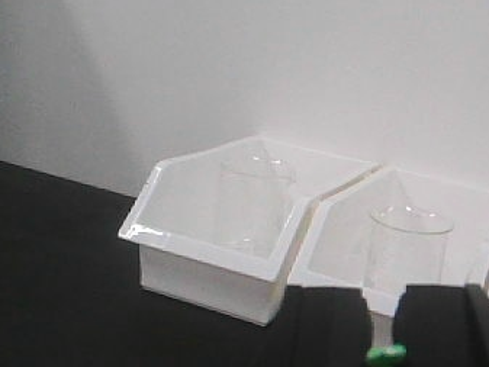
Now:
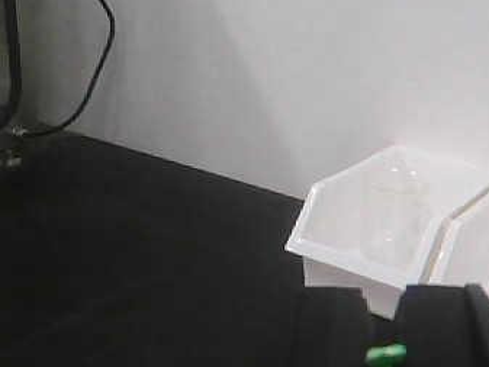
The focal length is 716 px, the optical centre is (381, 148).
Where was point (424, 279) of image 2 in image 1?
[286, 265]
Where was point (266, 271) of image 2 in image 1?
[93, 267]
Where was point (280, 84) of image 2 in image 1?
[126, 65]
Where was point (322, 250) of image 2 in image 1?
[164, 237]
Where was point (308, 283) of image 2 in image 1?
[145, 277]
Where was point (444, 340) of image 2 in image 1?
on the gripper
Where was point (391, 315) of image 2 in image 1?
[244, 313]
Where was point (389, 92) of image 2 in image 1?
[253, 74]
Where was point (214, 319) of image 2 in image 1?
[16, 317]
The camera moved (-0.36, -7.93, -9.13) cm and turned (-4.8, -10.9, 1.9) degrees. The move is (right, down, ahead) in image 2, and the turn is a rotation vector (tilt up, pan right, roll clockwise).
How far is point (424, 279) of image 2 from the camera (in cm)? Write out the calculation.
Match in image 1: (286, 265)
Lens distortion: small
Without the rotation = (286, 265) rotated by (4.8, 10.9, -1.9) degrees = (426, 204)
Parallax in y = 204 - 279 = -75 px
Pixels from centre = 204 - 148 = 56 px
Depth = (focal length * move down - pixels from centre * move ahead) / parallax = (716 * (-7.93) - 56 * (-9.13)) / (-75) = (-5677.88 - (-511.28)) / (-75) = -5166.6 / (-75) = 68.9 cm
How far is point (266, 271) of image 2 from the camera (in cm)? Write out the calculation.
Match in image 1: (93, 267)
Lens distortion: small
Without the rotation = (93, 267) rotated by (4.8, 10.9, -1.9) degrees = (247, 208)
Parallax in y = 208 - 271 = -63 px
Pixels from centre = 208 - 148 = 60 px
Depth = (focal length * move down - pixels from centre * move ahead) / parallax = (716 * (-7.93) - 60 * (-9.13)) / (-63) = (-5677.88 - (-547.8)) / (-63) = -5130.08 / (-63) = 81.4 cm
